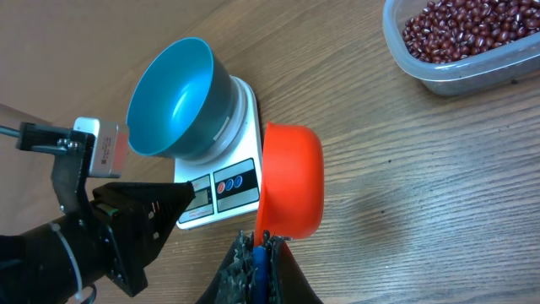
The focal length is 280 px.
Operator: Edge to edge, how wide is the orange-red scoop at [291, 203]? (Unit: centimetres)
Robot: 2.9 cm
Operator: The orange-red scoop at [291, 203] — real length? (Unit: centimetres)
Robot: 5.3 cm
Operator: Report the depth value at the blue bowl at [180, 105]. (Unit: centimetres)
Robot: 42.8 cm
Operator: The white scale at [224, 173] or the orange-red scoop at [291, 203]: which one is farther away from the camera?
Robot: The white scale
Operator: How far would I have to move to get from the blue bowl at [180, 105] to the white scale at [224, 173] in a straight line? (Unit: centimetres)
Robot: 14.2 cm
